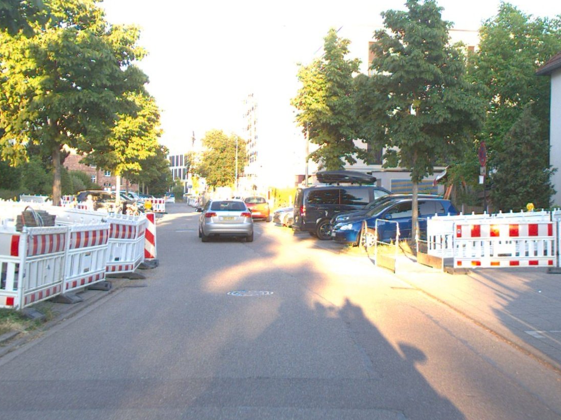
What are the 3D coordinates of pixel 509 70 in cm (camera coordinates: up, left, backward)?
(512, -881, -3136)

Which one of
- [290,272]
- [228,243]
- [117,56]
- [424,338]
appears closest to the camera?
[424,338]

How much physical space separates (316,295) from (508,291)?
343cm

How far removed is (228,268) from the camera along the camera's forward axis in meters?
18.0

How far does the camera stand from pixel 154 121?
45.6 metres

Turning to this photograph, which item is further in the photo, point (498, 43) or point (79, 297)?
point (498, 43)

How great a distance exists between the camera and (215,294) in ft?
44.4

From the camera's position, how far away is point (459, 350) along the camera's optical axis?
8622 millimetres

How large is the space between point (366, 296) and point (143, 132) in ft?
106

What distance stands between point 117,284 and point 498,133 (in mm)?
22012

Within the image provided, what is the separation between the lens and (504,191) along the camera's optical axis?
2836 cm

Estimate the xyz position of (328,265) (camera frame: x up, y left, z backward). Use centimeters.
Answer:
(-124, -112, -1932)

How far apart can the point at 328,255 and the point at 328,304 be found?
34.8ft

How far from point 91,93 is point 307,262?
6.68 metres

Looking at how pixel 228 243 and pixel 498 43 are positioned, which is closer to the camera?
pixel 228 243

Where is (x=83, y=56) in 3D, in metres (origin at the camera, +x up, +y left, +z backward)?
(3.62, 4.87, -20.34)

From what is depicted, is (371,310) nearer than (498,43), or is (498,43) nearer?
(371,310)

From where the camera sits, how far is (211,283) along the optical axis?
50.0 feet

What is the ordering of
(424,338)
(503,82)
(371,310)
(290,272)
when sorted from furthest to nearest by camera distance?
1. (503,82)
2. (290,272)
3. (371,310)
4. (424,338)

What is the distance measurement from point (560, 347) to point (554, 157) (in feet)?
73.5

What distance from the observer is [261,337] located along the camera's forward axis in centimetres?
916

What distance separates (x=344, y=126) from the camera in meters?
34.3

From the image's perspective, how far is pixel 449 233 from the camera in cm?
2002
